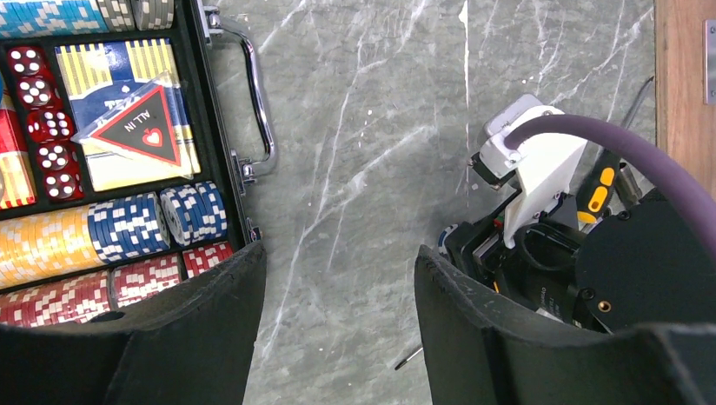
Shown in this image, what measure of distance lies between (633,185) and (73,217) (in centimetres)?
51.9

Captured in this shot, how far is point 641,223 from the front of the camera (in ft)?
0.51

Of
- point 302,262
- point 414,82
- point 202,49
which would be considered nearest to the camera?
point 202,49

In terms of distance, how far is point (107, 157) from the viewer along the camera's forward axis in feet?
0.78

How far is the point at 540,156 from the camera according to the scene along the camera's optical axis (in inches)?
8.03

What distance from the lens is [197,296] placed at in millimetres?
89

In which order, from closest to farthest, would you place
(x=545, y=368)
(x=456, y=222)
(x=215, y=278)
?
(x=545, y=368) < (x=215, y=278) < (x=456, y=222)

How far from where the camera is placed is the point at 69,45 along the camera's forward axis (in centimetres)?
23.0

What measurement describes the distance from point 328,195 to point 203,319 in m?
0.23

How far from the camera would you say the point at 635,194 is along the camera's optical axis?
419mm

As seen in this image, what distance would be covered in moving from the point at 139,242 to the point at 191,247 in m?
0.04

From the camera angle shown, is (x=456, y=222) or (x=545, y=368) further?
(x=456, y=222)

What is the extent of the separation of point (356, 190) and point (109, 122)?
0.18m

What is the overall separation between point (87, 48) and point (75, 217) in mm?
106

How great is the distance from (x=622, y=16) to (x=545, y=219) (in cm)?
34.1

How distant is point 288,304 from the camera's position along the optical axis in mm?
311

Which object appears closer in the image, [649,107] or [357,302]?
[357,302]

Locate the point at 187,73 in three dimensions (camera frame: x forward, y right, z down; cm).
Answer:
(25.0, -11.4, -8.6)

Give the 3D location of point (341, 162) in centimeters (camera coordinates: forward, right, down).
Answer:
(32.1, -1.4, -3.4)

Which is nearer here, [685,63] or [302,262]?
[302,262]

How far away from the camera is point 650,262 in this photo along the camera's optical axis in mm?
150

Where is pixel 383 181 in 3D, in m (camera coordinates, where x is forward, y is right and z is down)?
(0.335, 0.023, -0.019)

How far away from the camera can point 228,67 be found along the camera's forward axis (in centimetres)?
28.6
